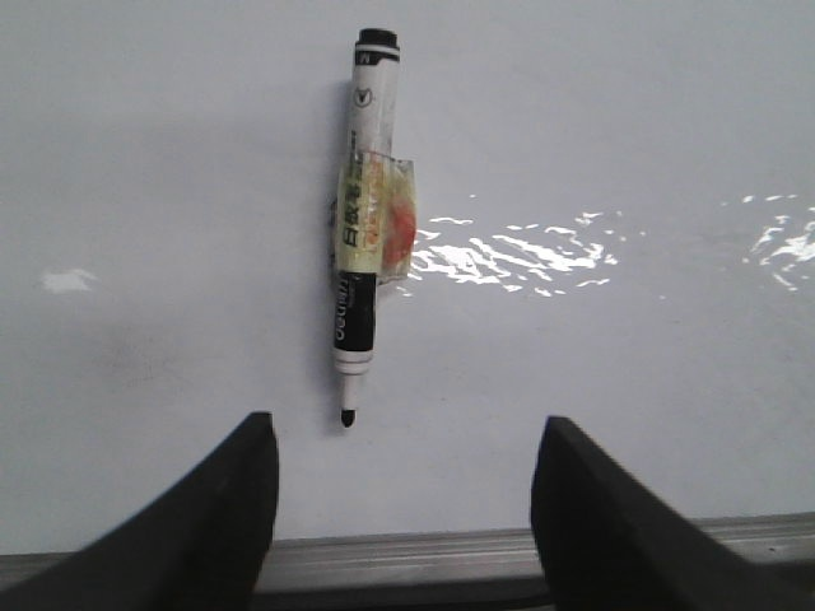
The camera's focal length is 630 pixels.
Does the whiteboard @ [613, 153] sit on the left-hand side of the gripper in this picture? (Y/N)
N
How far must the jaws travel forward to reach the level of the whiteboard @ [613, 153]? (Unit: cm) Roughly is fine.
14 cm
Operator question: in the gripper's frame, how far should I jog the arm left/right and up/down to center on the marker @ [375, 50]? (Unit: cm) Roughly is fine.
left 1 cm, up 7 cm
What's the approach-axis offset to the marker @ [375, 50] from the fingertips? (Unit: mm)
117 mm
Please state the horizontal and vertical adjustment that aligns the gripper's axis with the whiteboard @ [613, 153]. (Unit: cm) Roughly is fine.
right 8 cm, up 3 cm
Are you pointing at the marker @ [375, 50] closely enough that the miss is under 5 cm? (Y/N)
N
